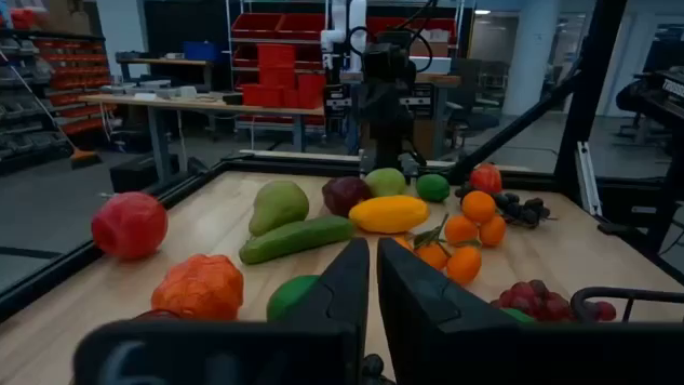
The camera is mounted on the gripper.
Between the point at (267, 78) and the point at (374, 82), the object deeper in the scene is the point at (267, 78).
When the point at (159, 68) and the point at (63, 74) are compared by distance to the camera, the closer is the point at (63, 74).
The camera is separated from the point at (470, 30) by 455 cm.
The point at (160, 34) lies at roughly 489 cm from the camera.
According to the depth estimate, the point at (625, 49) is 493 cm from the camera.
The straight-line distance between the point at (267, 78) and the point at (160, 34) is 351 cm.
